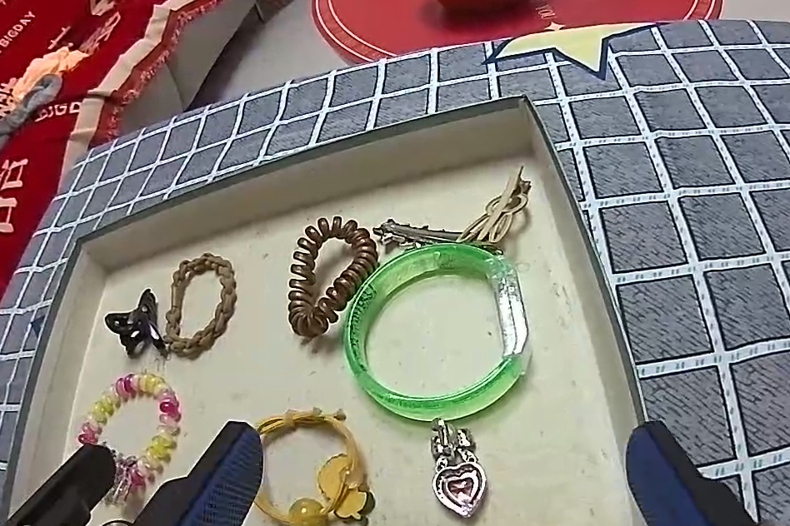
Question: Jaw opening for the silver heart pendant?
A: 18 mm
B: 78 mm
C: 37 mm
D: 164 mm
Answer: A

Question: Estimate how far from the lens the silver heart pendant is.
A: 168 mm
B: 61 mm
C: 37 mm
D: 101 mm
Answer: A

